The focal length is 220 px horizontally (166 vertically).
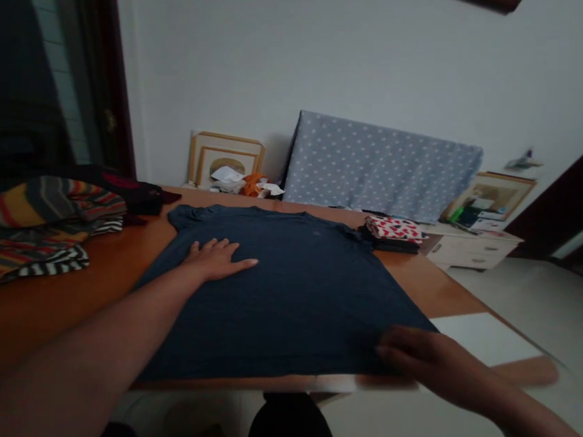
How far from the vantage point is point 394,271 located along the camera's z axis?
637 mm

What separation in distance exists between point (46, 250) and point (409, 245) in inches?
33.90

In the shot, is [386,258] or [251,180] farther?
[251,180]

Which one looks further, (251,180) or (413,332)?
(251,180)

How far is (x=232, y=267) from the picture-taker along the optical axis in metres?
0.440

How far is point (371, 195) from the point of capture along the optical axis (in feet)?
5.473

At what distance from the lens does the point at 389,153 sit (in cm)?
146.5

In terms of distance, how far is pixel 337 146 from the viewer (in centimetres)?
138.4

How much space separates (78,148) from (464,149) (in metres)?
2.391

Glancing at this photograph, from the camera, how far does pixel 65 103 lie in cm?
108.8

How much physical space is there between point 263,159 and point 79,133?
1048mm

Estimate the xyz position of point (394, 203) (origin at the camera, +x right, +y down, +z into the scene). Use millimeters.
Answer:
(757, -145, 1682)

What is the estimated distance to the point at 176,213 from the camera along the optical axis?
0.662 meters

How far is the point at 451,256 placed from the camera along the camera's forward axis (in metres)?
1.931

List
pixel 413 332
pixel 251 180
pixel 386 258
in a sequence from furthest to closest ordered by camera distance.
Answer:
pixel 251 180
pixel 386 258
pixel 413 332

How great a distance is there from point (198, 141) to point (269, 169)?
1.760 ft

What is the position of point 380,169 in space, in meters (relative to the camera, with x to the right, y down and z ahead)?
(0.600, -0.447, 1.535)

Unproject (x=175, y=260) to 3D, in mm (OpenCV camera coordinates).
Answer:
(-238, 114, 444)

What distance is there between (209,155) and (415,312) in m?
1.564

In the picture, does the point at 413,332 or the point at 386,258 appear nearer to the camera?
the point at 413,332

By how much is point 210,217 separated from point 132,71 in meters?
1.253

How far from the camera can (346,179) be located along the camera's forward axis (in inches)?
60.05

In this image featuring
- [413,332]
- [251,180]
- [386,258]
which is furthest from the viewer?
[251,180]
